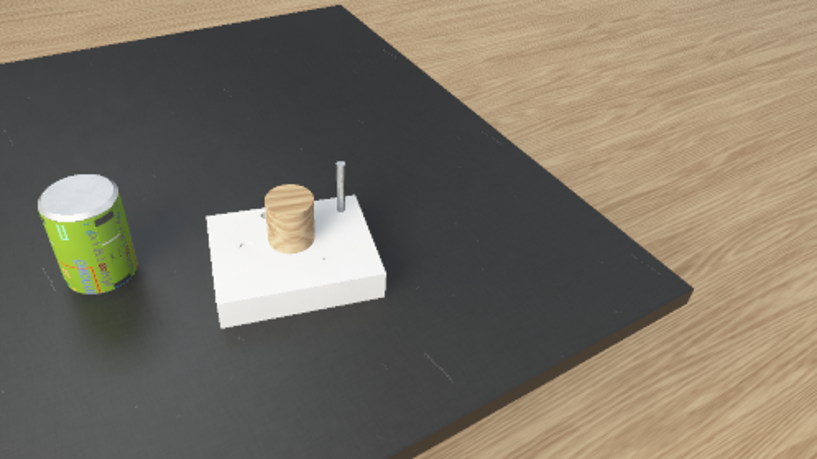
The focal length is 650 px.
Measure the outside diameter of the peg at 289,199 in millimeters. 51
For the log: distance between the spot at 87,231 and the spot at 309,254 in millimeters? 220
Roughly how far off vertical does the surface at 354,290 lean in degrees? 0
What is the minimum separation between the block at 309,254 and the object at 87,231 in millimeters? 79
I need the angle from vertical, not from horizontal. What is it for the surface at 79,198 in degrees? 90
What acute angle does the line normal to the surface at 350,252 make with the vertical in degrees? 0
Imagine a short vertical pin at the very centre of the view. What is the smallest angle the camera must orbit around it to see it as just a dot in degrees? 48
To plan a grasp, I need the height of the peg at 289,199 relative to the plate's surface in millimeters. 56
